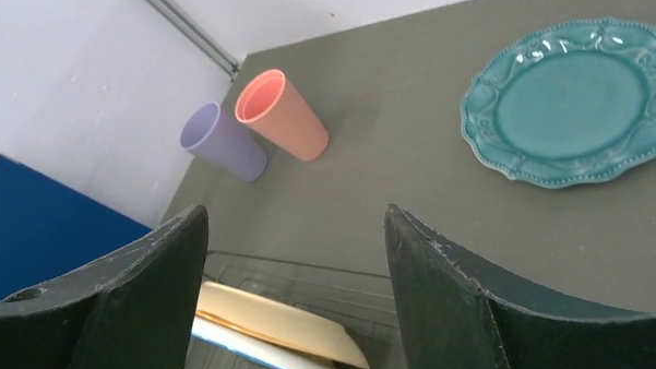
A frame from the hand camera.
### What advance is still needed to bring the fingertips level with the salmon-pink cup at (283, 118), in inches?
12.7 in

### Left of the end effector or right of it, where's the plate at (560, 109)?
Right

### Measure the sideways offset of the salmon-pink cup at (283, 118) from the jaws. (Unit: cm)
2.6 cm to the left

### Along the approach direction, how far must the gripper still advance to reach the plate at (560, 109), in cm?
23.8 cm

